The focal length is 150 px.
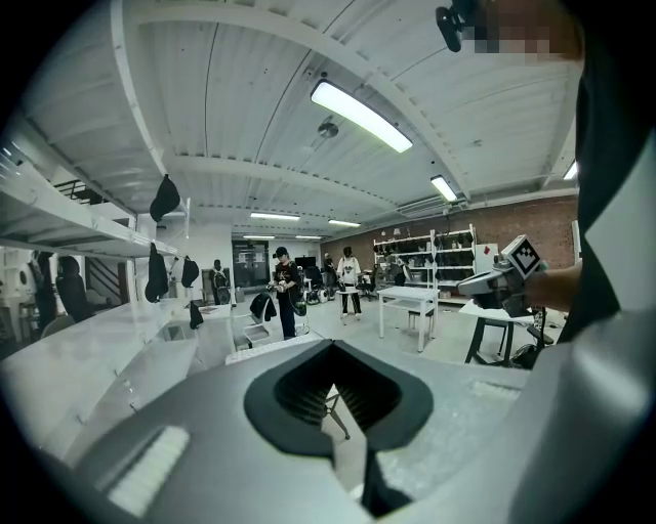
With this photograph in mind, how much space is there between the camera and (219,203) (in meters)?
3.213

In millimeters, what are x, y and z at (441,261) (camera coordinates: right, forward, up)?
(2709, 3286, -49)

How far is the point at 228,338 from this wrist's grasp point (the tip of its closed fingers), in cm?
195.7

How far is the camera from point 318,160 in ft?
7.120

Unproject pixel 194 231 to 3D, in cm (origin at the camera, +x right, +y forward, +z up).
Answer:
(-391.0, 361.4, 80.4)

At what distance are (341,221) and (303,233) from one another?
1.346 metres

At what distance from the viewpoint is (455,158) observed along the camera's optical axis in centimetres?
176.7

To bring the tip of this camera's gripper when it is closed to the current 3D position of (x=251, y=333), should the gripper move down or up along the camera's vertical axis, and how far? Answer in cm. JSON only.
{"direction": "down", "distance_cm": 81.7}

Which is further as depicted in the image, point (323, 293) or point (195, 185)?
point (323, 293)

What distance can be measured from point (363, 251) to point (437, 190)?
2.913 m

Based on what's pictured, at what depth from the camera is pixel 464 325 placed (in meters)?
2.093

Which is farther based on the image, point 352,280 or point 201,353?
point 352,280

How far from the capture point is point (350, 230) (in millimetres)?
5131

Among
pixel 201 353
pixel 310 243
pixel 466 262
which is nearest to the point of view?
pixel 201 353

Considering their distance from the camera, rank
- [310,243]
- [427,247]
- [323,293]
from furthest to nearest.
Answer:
1. [310,243]
2. [323,293]
3. [427,247]

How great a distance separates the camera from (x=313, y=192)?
3.260 m

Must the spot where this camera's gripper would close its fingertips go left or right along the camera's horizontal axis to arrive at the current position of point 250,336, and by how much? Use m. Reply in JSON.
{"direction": "left", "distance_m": 0.921}

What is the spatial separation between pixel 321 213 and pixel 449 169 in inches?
135.00

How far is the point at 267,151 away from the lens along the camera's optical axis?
188.7cm

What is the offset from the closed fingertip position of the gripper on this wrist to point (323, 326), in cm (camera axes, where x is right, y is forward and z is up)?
(-12.5, 275.3, -126.1)

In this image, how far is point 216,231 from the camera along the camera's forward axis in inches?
157.53

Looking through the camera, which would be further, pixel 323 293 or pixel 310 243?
pixel 310 243

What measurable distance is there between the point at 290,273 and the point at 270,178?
157.2 cm

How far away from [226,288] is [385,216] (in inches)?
190.19

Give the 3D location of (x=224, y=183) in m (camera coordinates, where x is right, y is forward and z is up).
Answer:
(-2.024, 2.497, 1.475)

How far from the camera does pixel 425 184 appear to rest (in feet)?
8.969

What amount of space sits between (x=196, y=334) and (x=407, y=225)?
4935 mm
